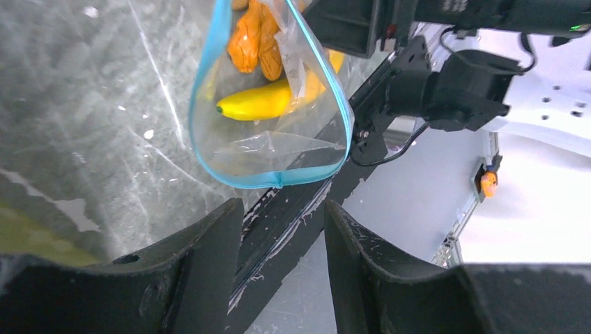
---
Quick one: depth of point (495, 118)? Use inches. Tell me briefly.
The range from the camera to point (495, 118) is 12.8in.
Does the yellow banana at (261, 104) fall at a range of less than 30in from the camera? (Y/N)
Y
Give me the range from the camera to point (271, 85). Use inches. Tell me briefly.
From the viewpoint of this photo, point (271, 85) is 11.6in away.
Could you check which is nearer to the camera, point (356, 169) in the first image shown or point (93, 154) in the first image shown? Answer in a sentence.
Of point (356, 169) in the first image shown and point (93, 154) in the first image shown, the camera is closer to point (93, 154) in the first image shown.
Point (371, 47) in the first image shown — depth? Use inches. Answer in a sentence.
From where the picture was taken, point (371, 47) in the first image shown is about 8.8in away.
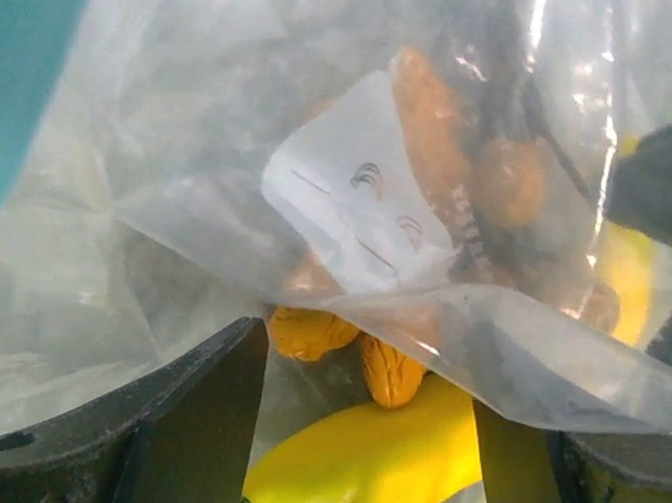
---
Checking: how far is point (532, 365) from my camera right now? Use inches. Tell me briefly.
Point (532, 365) is at a depth of 4.3in.
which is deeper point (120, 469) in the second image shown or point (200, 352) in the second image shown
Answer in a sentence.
Depth comparison of point (120, 469) in the second image shown and point (200, 352) in the second image shown: the farther is point (200, 352) in the second image shown.
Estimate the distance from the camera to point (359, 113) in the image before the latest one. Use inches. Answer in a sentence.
The distance between the camera and point (359, 113) in the image before the latest one comes out to 16.0in.
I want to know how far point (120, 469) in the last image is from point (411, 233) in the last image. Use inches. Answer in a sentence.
Point (411, 233) in the last image lies at a distance from point (120, 469) in the last image of about 3.7in.
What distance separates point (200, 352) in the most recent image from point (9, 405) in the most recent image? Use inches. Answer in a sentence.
The 3D distance between point (200, 352) in the most recent image and point (9, 405) in the most recent image comes to 2.4in.
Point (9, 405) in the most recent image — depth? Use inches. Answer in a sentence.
The depth of point (9, 405) in the most recent image is 5.9in.
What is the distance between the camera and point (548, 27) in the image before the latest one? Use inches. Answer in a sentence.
The depth at point (548, 27) in the image before the latest one is 7.5in.
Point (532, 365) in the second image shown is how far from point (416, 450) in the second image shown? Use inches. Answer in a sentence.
In the real scene, point (416, 450) in the second image shown and point (532, 365) in the second image shown are separated by 2.5in, point to point.
